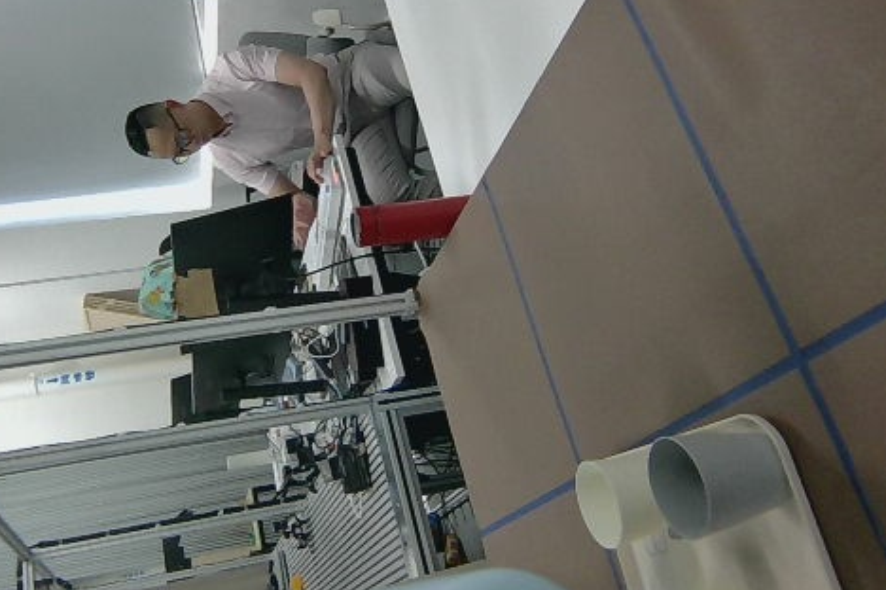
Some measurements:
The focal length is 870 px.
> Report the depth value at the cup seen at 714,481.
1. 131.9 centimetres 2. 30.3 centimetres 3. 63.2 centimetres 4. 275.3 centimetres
3
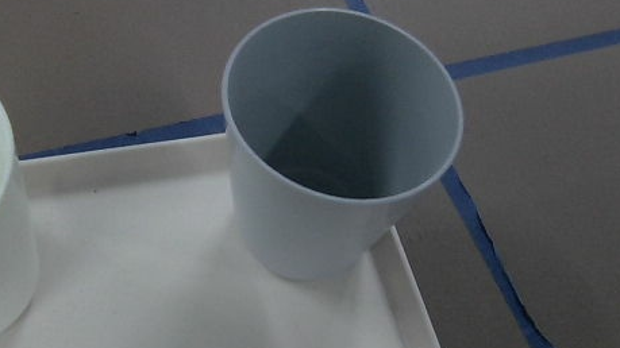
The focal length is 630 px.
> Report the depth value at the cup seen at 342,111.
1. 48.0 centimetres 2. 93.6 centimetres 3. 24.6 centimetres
3
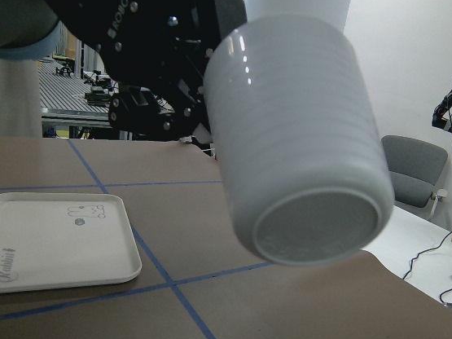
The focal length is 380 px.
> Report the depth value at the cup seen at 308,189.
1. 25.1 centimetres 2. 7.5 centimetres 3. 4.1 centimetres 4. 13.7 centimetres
4
